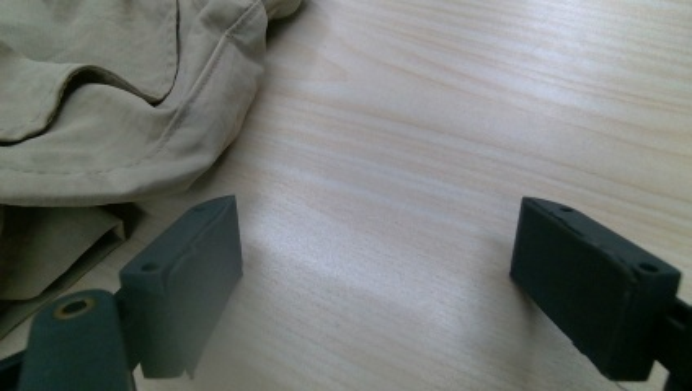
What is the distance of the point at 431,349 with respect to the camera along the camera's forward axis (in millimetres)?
103

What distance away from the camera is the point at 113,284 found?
98 millimetres

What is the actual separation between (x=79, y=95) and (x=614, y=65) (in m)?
0.202

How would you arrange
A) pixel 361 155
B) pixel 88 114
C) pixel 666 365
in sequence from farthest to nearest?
pixel 361 155 > pixel 88 114 > pixel 666 365

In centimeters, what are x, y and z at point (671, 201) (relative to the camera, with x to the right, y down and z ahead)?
(11.5, 0.2, 12.3)

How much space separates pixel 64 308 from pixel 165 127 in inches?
2.24

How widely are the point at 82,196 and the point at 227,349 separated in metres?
0.057

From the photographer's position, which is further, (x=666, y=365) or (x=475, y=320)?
(x=475, y=320)

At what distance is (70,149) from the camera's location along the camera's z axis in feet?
0.304

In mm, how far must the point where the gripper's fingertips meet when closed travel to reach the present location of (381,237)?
9

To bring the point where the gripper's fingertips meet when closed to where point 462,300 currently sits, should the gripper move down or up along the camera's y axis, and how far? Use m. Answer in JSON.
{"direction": "down", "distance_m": 0.024}

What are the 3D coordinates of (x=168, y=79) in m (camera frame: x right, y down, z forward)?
(-0.066, -0.044, 0.132)

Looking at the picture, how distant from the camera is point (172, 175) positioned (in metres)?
0.095

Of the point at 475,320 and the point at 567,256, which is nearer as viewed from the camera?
the point at 567,256

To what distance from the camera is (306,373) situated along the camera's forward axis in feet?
0.328

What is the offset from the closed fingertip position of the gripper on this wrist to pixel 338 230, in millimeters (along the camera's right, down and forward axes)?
(-11, 3, 7)

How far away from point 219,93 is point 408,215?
0.073 m

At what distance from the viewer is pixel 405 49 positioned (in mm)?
158

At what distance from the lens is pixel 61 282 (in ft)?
0.329

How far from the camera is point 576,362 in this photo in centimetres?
10.0

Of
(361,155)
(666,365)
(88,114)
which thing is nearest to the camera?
(666,365)

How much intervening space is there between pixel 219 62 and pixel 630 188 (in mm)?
148

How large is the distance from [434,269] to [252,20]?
104 millimetres

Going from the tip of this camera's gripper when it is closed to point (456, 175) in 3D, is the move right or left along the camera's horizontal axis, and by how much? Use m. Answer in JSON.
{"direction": "right", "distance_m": 0.031}

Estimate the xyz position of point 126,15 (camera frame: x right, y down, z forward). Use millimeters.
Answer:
(-97, -81, 156)

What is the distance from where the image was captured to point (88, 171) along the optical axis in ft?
0.295
